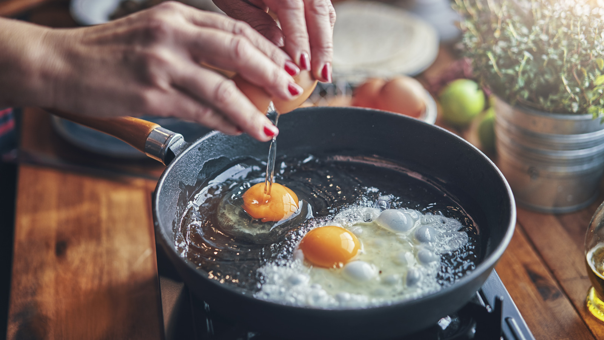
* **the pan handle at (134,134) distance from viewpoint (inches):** 19.6
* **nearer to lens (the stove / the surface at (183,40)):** surface at (183,40)
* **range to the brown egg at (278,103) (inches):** 17.1
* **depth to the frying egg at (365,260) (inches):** 18.1
